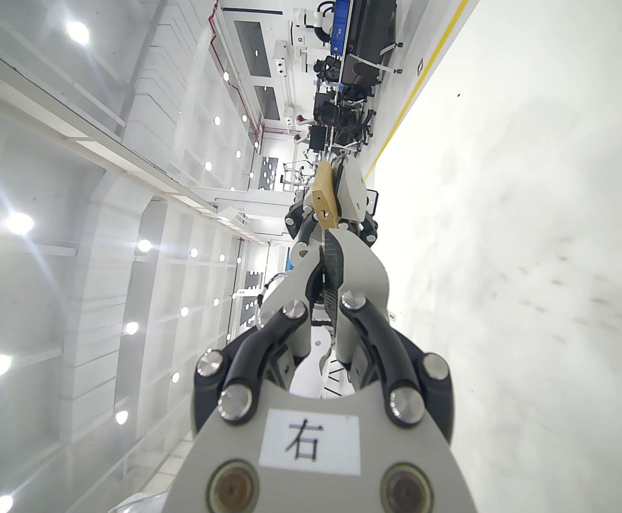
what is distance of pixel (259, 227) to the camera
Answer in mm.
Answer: Its depth is about 6518 mm.
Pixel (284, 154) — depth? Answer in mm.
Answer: I'd estimate 6430 mm.
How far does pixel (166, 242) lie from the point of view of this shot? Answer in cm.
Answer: Its depth is about 393.2 cm.
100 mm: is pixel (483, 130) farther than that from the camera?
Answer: yes
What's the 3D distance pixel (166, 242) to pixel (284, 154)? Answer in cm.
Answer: The distance is about 385.8 cm.
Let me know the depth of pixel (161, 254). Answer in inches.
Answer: It's roughly 149.8 in from the lens.
